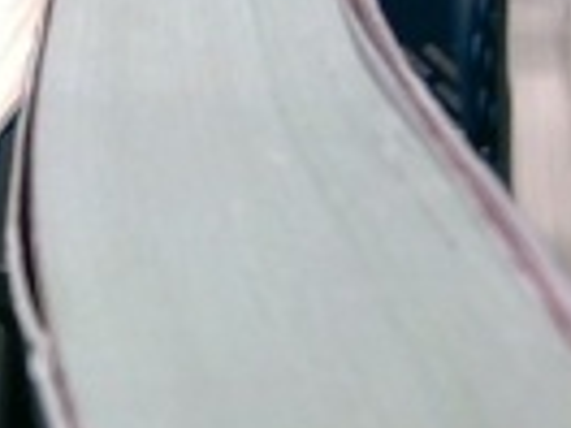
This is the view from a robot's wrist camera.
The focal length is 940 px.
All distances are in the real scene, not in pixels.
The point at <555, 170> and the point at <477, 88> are 2 in apart.
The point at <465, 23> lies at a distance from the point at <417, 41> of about 5 in.
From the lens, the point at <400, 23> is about 15 in away.
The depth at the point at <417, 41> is 15 in.
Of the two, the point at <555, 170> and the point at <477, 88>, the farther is the point at <477, 88>.
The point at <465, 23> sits 10 in from the camera.
